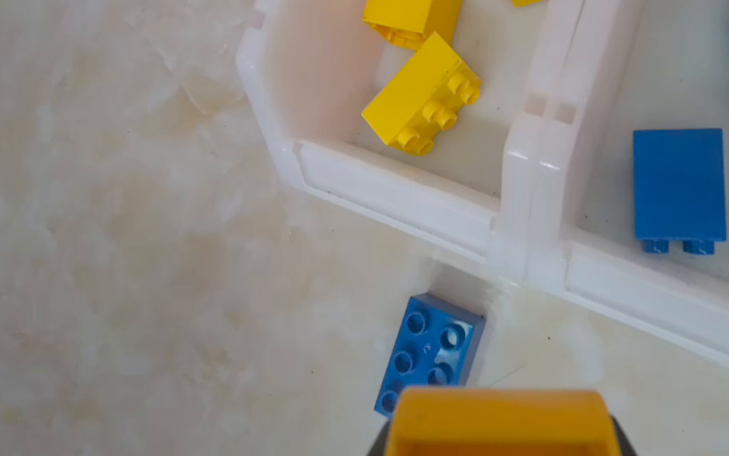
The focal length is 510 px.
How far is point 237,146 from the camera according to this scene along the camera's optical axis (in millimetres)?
306

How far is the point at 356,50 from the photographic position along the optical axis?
241mm

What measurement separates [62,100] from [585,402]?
1.249ft

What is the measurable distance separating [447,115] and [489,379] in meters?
0.113

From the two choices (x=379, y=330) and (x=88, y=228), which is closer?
(x=379, y=330)

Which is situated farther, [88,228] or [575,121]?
[88,228]

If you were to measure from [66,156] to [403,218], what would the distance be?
0.808ft

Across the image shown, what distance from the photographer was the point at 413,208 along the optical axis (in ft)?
0.684

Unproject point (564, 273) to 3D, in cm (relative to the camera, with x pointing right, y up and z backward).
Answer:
(7.2, -1.6, -17.8)

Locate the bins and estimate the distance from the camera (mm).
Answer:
[537, 158], 148 mm

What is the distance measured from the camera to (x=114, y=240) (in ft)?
1.129

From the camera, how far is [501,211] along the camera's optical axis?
175mm

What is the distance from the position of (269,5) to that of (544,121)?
0.372 feet

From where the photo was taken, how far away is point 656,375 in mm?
199

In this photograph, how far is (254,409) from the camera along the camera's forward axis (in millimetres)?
293

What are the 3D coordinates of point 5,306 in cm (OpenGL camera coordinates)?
(-20.4, -3.9, -38.0)

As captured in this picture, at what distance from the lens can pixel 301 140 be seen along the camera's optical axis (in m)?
0.230

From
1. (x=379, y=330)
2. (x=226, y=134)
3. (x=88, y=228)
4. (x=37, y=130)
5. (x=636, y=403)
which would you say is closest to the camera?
(x=636, y=403)
